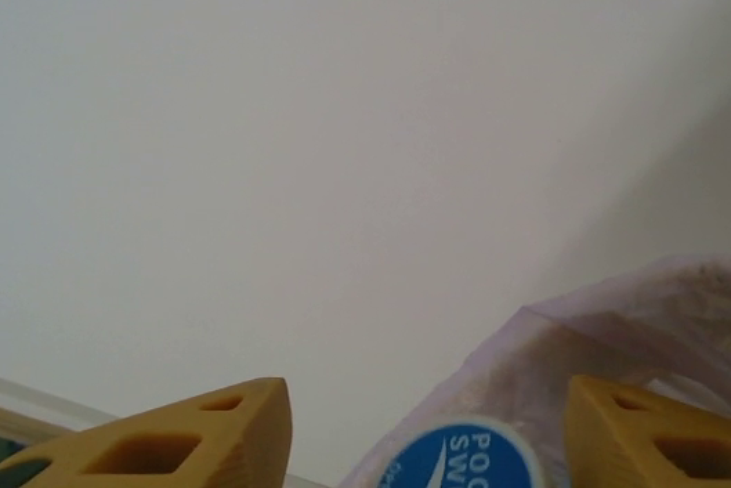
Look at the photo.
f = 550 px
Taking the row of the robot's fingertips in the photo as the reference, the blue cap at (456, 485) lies below it.
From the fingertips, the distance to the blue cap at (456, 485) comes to 19 millimetres.
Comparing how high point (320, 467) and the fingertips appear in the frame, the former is lower.
